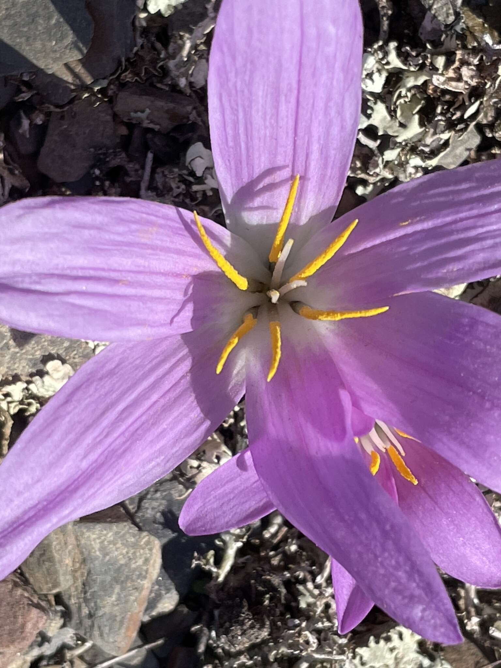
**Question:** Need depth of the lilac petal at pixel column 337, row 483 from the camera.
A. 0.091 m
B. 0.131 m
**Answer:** A

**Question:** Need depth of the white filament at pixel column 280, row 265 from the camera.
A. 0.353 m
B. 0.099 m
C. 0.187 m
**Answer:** B

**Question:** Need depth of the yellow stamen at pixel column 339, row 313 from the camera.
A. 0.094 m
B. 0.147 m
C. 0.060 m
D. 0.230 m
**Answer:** A

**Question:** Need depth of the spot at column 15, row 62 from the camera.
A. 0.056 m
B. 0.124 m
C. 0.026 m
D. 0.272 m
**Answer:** B

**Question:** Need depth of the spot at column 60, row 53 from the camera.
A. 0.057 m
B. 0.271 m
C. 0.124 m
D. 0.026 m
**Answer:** C

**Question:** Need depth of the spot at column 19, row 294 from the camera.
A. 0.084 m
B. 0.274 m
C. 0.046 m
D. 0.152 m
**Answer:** A

